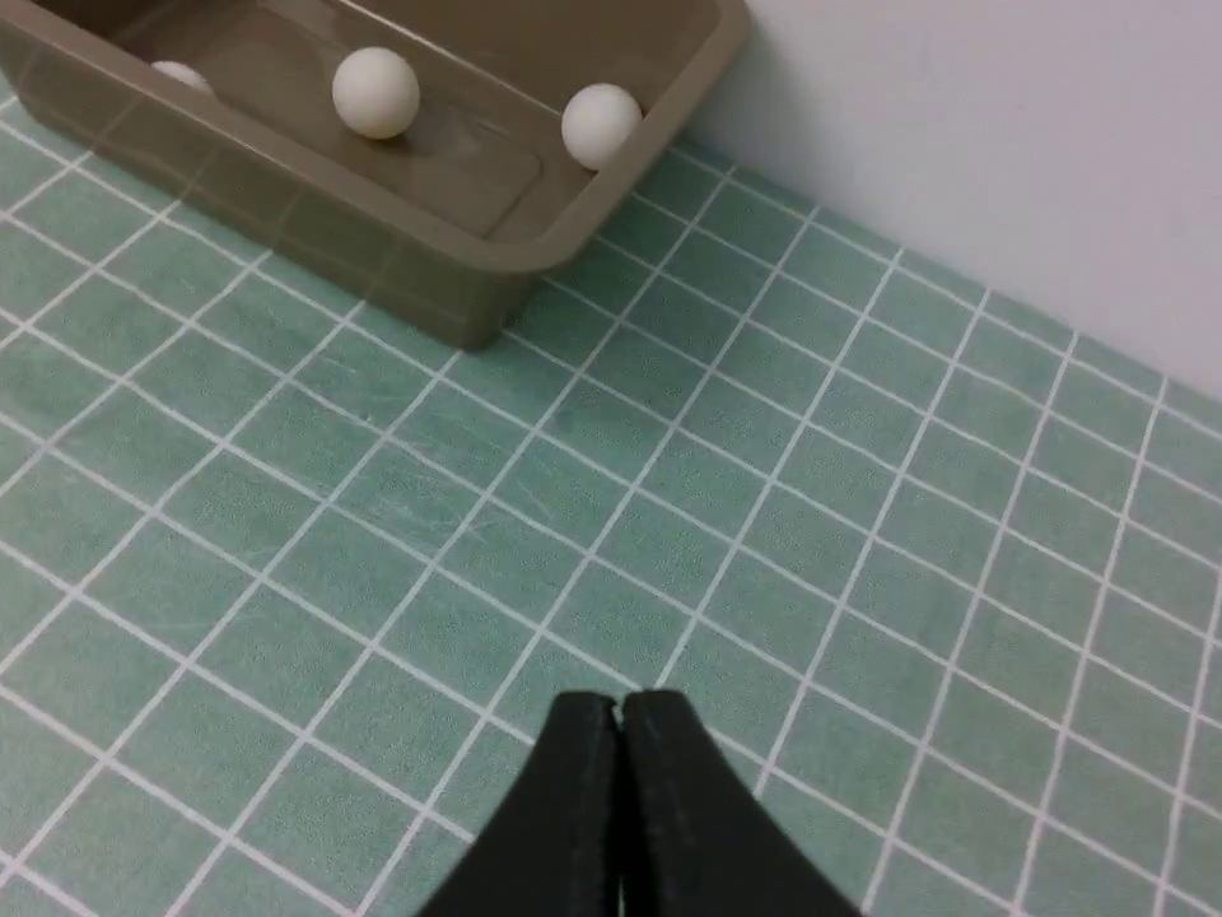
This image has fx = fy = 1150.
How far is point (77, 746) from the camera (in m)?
0.38
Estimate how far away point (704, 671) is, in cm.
44.1
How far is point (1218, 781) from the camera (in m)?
0.46
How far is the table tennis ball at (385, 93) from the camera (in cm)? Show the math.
Actual span ≈ 4.0 cm
Endpoints: (332, 93), (419, 93)
Apparent span = 419 − 332 = 87 px
Depth = focal length × actual span / apparent span = 1150 × 4.0 / 87 = 52.9 cm
